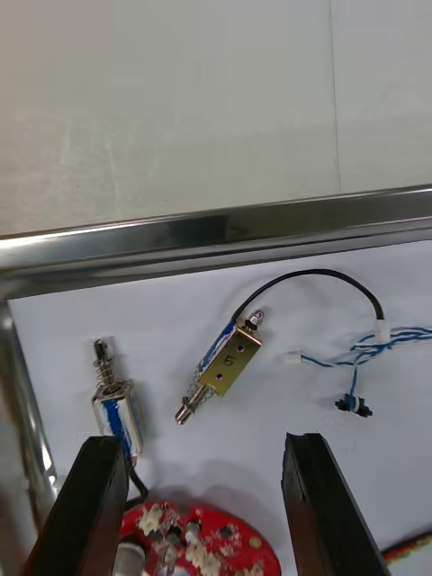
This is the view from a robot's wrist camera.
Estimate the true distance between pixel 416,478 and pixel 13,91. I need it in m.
0.258 metres.
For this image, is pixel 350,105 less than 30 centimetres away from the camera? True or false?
True.
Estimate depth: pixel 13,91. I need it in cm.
14.0 centimetres.
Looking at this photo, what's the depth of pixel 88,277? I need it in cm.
15.0 centimetres.
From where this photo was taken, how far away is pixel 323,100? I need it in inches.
5.7 inches.
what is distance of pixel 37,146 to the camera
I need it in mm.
144 millimetres.
